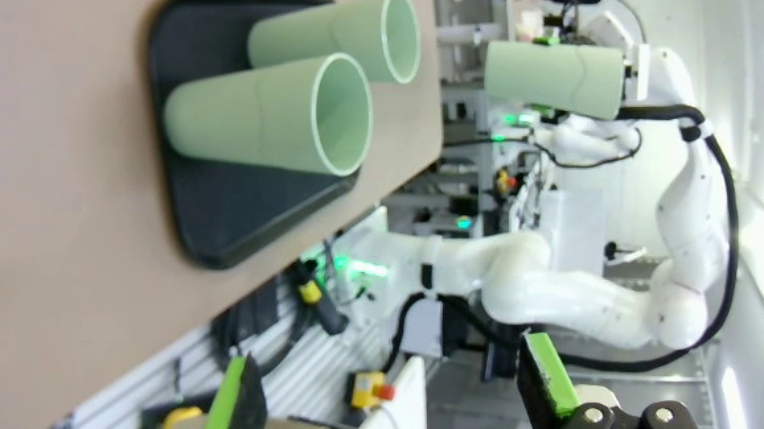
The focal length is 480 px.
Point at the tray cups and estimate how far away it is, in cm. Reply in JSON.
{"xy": [271, 111], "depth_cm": 31.9}
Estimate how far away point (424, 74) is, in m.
0.925
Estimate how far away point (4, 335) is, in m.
0.255
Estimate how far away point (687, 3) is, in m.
3.814
